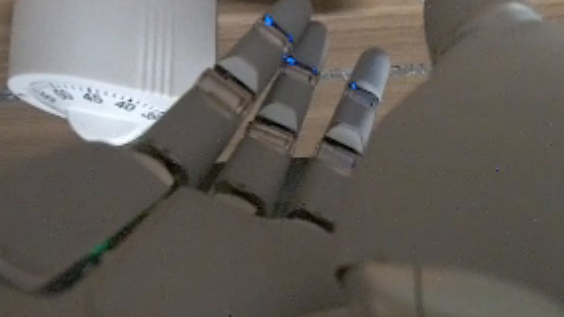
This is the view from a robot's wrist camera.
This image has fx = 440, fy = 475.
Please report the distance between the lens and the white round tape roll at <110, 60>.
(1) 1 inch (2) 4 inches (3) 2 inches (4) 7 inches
4
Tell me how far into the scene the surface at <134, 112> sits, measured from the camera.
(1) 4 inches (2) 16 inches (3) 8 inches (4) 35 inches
3
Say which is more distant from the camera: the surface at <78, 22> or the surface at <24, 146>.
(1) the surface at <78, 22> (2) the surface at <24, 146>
2
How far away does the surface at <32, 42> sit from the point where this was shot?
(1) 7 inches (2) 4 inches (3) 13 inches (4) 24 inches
1
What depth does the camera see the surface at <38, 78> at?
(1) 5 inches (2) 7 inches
2
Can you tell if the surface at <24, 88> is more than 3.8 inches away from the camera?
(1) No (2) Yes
2
